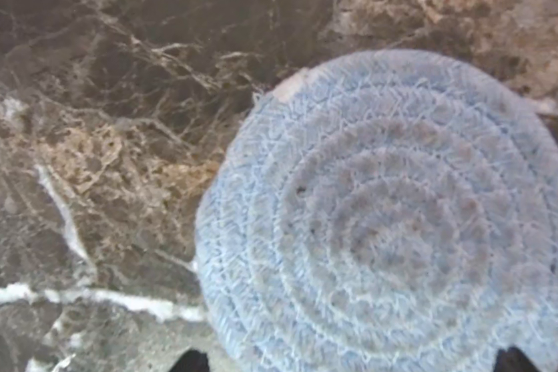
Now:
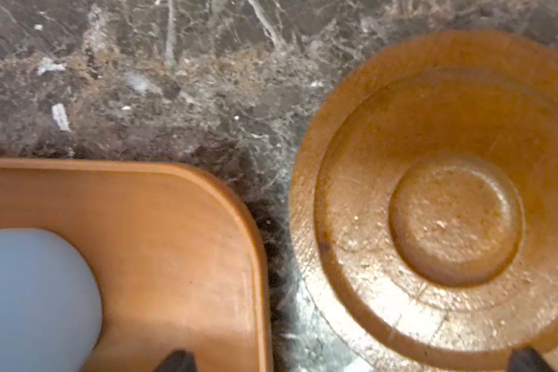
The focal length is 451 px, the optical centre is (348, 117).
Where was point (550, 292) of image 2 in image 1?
out of view
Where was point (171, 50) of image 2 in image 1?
out of view
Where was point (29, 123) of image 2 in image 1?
out of view
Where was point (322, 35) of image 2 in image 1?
out of view
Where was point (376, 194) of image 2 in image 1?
out of view
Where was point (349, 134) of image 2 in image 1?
out of view
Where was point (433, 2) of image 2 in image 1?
out of view
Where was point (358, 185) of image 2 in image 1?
out of view
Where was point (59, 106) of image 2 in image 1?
out of view
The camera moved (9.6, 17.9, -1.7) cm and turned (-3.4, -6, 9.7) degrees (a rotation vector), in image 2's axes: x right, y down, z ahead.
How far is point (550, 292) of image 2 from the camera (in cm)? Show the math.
In image 1: out of view, so can't triangulate
Depth ≈ 13.7 cm
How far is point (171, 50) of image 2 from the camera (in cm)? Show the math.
In image 1: out of view, so can't triangulate
Depth ≈ 16.6 cm
